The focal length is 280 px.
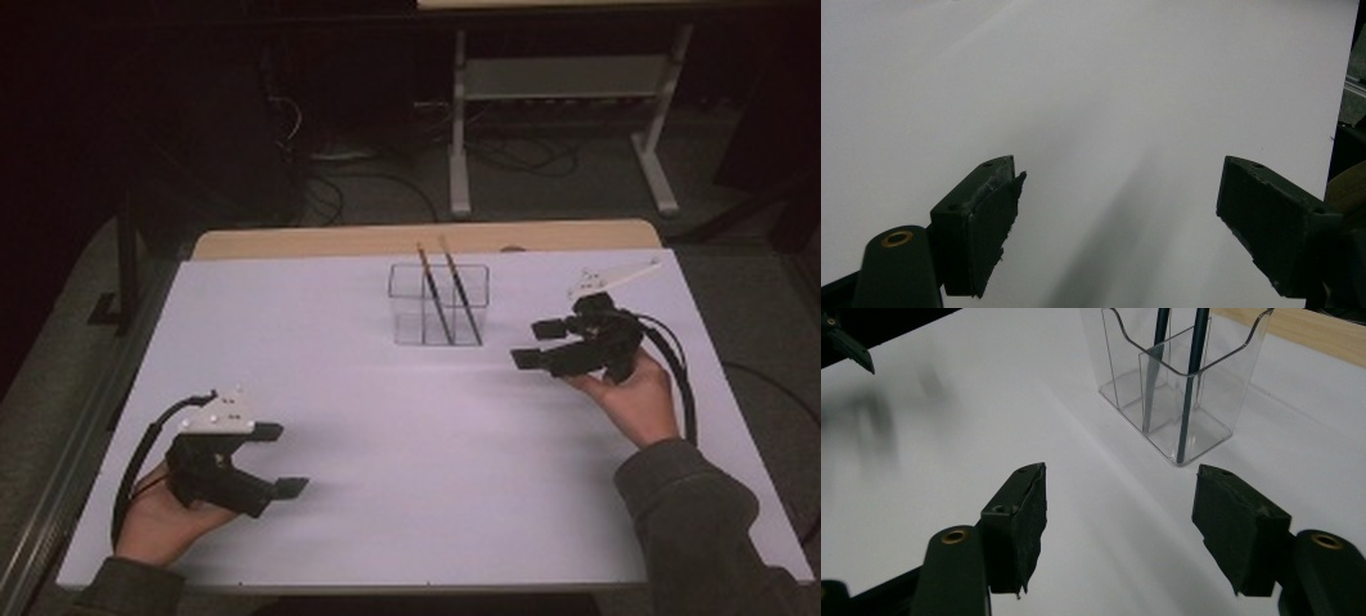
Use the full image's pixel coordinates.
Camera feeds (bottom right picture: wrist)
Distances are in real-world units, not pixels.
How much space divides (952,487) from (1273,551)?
0.823ft

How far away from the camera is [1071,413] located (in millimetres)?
277

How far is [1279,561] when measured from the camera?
68 mm

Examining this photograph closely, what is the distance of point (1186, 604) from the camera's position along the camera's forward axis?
0.528ft

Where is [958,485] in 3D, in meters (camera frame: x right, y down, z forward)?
(-0.122, 0.021, 0.250)

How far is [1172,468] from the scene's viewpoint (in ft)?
0.714

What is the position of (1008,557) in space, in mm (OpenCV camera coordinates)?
(-21, 24, 69)

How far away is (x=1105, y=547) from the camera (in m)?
0.190

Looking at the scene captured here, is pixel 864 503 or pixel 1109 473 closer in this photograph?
pixel 1109 473

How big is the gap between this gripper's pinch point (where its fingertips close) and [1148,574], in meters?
0.093

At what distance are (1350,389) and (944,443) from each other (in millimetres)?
376

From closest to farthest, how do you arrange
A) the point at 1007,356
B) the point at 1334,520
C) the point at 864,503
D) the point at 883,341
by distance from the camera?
the point at 1334,520 < the point at 864,503 < the point at 1007,356 < the point at 883,341

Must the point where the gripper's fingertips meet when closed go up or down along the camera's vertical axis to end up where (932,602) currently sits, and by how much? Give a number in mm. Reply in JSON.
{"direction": "down", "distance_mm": 18}

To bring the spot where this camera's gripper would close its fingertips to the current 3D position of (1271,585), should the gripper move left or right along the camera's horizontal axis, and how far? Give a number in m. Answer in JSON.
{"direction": "right", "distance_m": 0.036}

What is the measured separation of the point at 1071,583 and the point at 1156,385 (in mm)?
138

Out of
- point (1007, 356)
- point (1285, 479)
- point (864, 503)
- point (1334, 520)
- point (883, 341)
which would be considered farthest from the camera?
point (883, 341)

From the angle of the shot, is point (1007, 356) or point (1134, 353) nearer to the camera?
point (1134, 353)

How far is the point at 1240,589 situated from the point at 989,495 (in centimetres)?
20.7

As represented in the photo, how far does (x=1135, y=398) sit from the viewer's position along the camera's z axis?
21.5 centimetres

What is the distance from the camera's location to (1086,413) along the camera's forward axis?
0.273m

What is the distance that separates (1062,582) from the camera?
0.597 ft

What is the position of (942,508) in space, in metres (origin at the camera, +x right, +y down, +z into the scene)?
(-0.129, 0.040, 0.238)

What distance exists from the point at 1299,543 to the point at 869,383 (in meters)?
0.511

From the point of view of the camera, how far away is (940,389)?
0.353 meters

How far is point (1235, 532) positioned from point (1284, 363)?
10.51 inches

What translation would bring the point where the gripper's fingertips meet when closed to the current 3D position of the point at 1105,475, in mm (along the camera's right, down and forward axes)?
(1, 4, 113)

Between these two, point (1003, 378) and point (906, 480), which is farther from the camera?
point (1003, 378)
